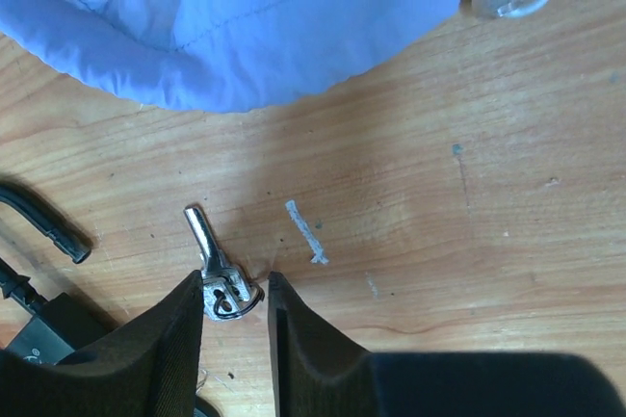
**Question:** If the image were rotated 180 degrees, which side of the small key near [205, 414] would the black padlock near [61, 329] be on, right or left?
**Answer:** Right

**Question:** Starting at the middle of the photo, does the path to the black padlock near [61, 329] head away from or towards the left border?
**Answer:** Towards

